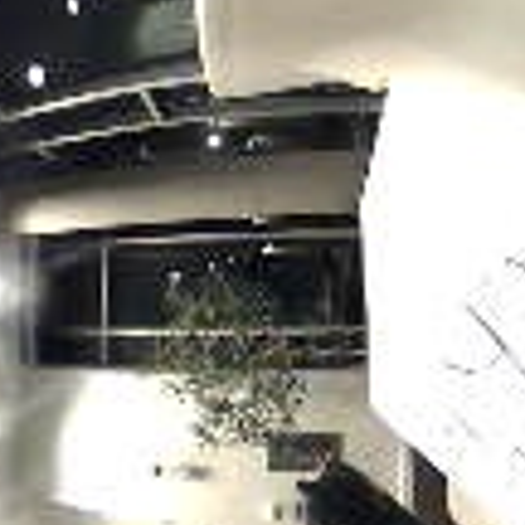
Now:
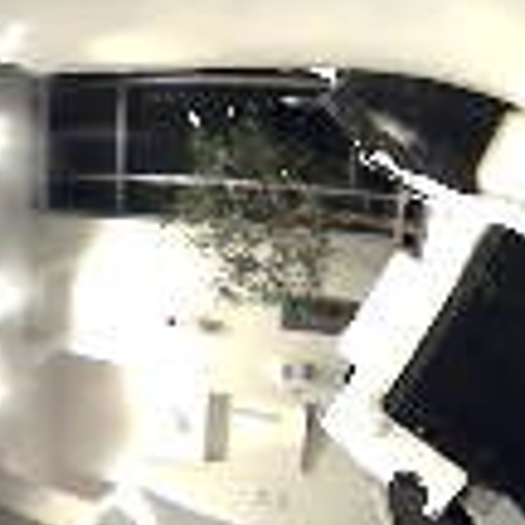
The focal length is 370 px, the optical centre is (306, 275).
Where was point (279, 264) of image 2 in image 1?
[259, 406]
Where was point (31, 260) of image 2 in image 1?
[19, 410]
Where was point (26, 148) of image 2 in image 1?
[15, 303]
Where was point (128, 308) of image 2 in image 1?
[115, 459]
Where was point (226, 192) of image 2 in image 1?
[204, 340]
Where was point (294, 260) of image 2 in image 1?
[273, 400]
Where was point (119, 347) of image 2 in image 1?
[107, 498]
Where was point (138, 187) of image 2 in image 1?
[121, 341]
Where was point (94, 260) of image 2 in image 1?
[80, 411]
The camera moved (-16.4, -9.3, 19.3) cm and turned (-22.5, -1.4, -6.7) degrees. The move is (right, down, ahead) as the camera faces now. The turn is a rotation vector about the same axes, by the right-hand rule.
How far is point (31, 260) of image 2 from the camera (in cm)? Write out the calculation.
Match in image 1: (19, 410)
Lens distortion: too large to triangulate
Depth ≈ 313.9 cm
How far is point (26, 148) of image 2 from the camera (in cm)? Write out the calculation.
Match in image 1: (15, 303)
Lens distortion: too large to triangulate
Depth ≈ 284.8 cm
